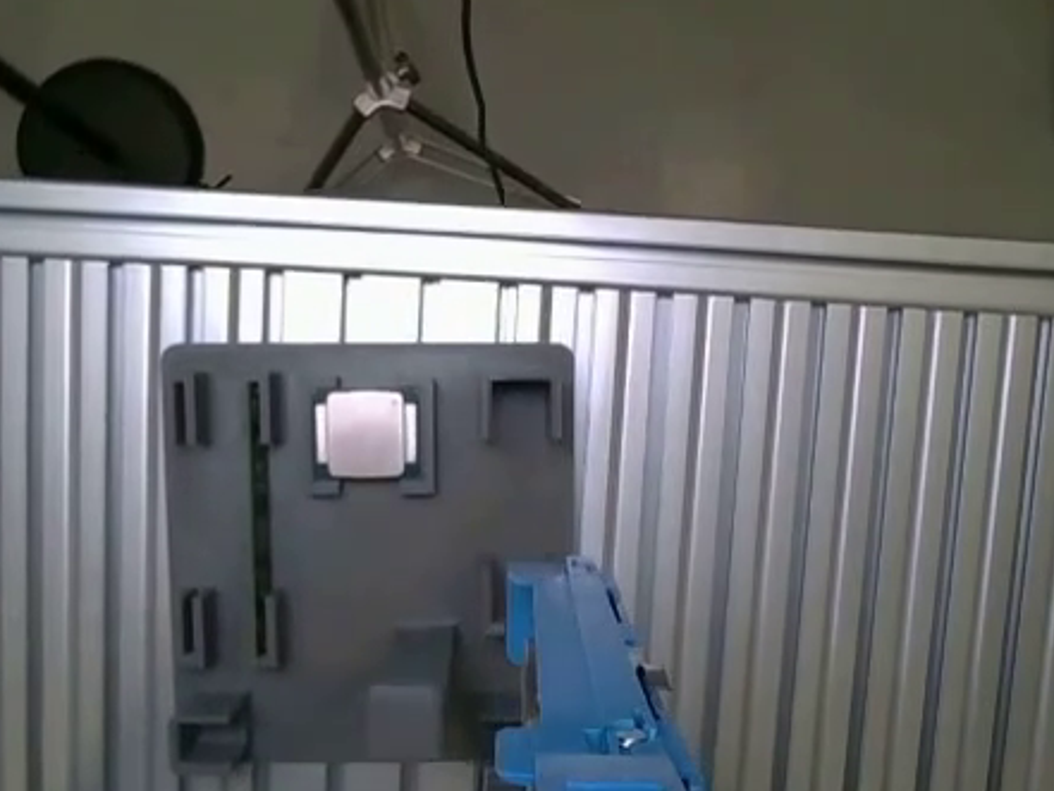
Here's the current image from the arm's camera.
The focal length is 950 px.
If a grayscale depth render shows close things white and distant things black, which would be whiter, the chip located at (366, 433) or the disk?
Answer: the disk
Does moving the grey tray located at (366, 641) to the image centre require decreasing its x-coordinate?
Answer: no
A list sorted from nearest to farthest from the camera puts the disk before the chip located at (366, 433). Is that order correct or wrong?
Answer: correct
In the camera image, which one lacks the other on its left side: the disk or the chip located at (366, 433)?
Answer: the chip
If the disk were moved halfway toward the chip located at (366, 433), would it then be left of the chip located at (366, 433) in the camera's view?
Answer: no
If the grey tray located at (366, 641) gets towed away from the middle of the image, which side goes first, left or right?
Answer: left
